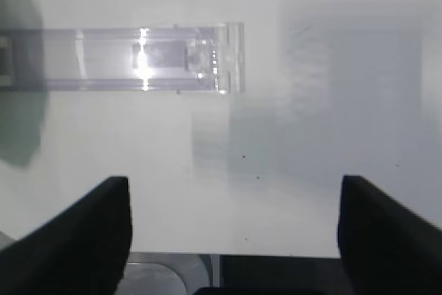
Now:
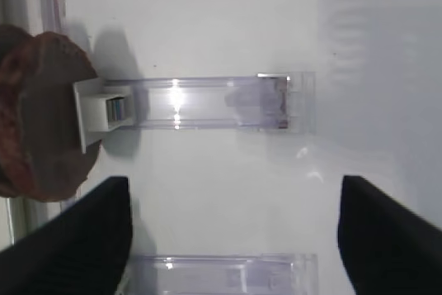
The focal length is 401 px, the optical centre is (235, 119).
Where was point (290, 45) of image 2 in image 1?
out of view
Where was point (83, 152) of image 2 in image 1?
out of view
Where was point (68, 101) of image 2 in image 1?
out of view
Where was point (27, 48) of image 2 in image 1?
out of view
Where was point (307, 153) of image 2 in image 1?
out of view
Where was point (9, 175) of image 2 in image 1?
out of view
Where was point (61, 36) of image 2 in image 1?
out of view
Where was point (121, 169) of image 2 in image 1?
out of view
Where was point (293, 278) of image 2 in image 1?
[218, 57]
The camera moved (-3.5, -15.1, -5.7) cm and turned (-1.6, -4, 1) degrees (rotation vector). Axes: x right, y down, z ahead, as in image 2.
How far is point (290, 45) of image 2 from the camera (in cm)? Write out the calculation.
Same point in image 1: out of view, so can't triangulate
Depth by eye ≈ 25.6 cm
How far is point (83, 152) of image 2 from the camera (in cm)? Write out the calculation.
Same point in image 1: out of view, so can't triangulate
Depth by eye ≈ 23.2 cm
